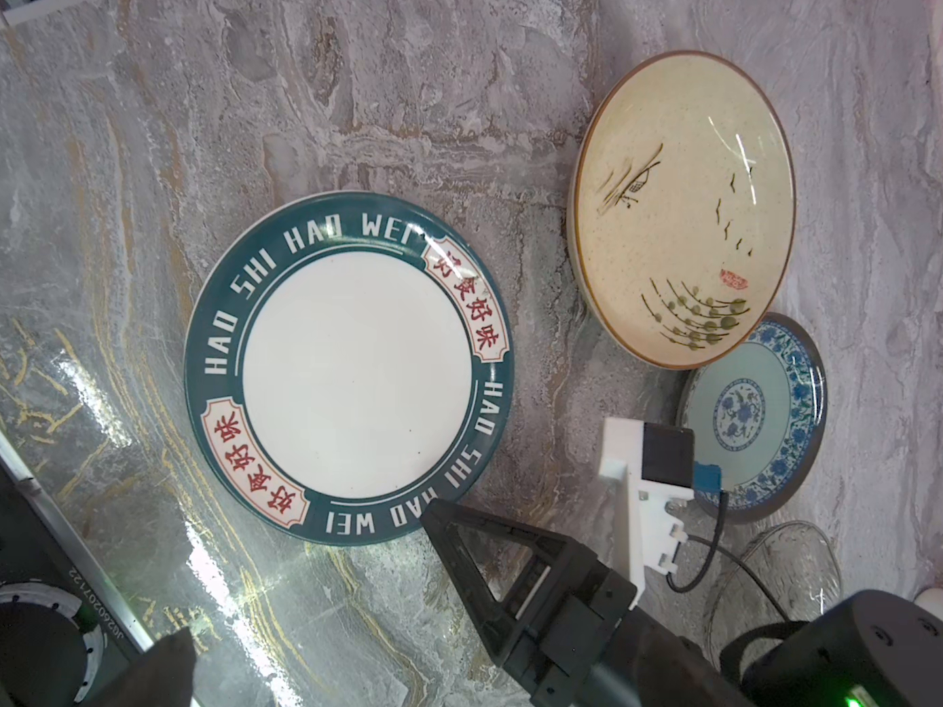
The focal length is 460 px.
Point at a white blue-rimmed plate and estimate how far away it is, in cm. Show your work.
Pixel: (349, 355)
Endpoints: (210, 466), (485, 268)
Apparent size = √((485 − 210)² + (466 − 268)²) = 339 px
True size ≈ 18.1 cm
Depth = focal length × true size ÷ apparent size = 460 × 18.1 ÷ 339 = 24.6 cm
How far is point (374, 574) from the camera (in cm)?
28.7
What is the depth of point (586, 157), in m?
0.26
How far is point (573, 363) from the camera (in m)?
0.31
